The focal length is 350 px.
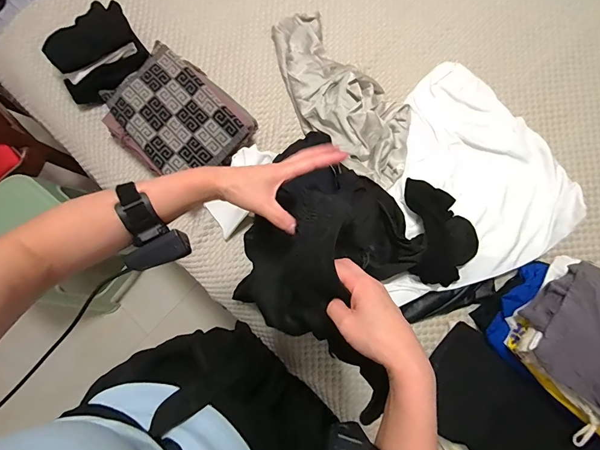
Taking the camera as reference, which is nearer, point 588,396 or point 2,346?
point 588,396

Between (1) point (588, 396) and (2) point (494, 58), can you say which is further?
(2) point (494, 58)

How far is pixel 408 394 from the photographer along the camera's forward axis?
0.985ft

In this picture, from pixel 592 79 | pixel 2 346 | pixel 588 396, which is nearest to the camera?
pixel 588 396

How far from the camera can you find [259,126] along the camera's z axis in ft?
3.064

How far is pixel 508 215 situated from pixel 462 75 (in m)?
0.378

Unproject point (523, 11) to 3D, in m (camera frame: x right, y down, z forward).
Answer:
(0.621, -0.594, 0.966)

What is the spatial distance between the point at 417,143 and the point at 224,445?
748 millimetres

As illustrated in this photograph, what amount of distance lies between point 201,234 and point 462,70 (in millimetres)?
791

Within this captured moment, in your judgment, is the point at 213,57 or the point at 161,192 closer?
the point at 161,192

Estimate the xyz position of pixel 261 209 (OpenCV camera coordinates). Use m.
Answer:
(-0.045, -0.018, 0.410)

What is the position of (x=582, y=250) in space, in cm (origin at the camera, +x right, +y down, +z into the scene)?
(66.8, 6.1, 82.7)

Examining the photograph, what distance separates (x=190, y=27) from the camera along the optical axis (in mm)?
997

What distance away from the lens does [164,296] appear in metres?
1.445

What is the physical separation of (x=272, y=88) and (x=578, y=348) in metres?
0.879

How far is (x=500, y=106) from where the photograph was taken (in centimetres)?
90.1

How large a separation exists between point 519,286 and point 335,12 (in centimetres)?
86.4

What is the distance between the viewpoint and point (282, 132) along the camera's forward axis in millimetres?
915

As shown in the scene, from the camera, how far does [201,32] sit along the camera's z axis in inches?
39.00

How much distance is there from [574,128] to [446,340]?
642mm

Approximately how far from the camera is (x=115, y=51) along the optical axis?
85.9cm

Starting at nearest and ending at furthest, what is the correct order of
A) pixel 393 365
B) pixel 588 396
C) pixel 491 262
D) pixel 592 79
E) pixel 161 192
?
pixel 393 365 < pixel 161 192 < pixel 588 396 < pixel 491 262 < pixel 592 79

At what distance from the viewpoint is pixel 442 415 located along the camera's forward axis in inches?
28.02
